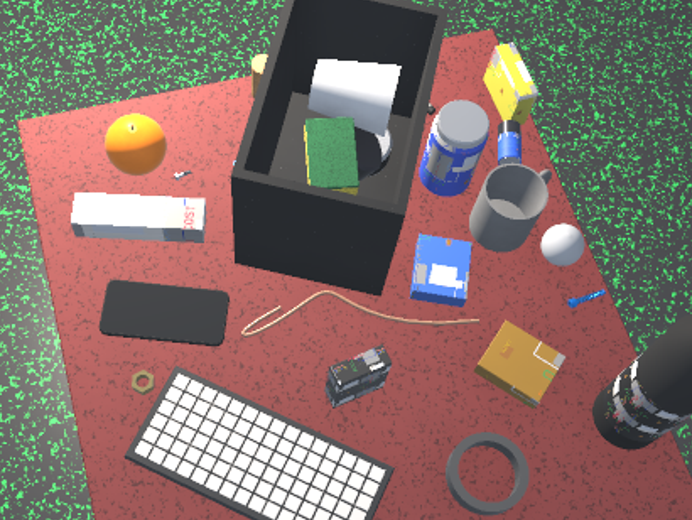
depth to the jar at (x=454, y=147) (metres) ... 1.21
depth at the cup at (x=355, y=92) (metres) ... 1.16
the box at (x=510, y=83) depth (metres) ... 1.32
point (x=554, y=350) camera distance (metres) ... 1.19
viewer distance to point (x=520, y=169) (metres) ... 1.24
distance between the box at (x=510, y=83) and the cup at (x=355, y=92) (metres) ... 0.27
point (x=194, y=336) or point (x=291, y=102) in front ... point (x=194, y=336)
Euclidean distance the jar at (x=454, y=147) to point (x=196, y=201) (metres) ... 0.34
